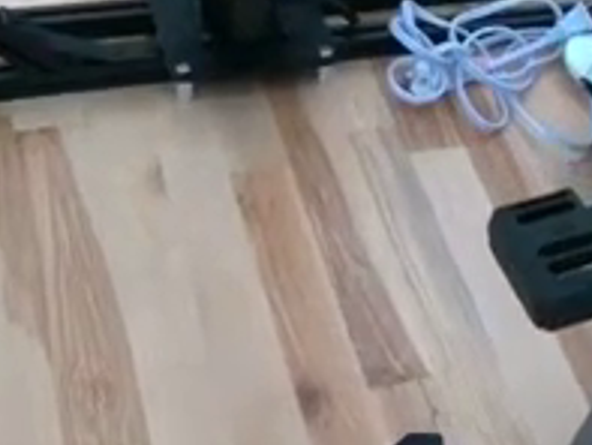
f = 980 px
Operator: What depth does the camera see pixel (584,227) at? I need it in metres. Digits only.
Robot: 0.332
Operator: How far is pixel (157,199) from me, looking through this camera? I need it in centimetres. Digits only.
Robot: 68.2
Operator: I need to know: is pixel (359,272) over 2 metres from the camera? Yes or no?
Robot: No
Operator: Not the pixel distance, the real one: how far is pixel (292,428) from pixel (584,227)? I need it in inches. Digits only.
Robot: 11.3
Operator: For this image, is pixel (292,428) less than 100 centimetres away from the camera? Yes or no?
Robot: Yes
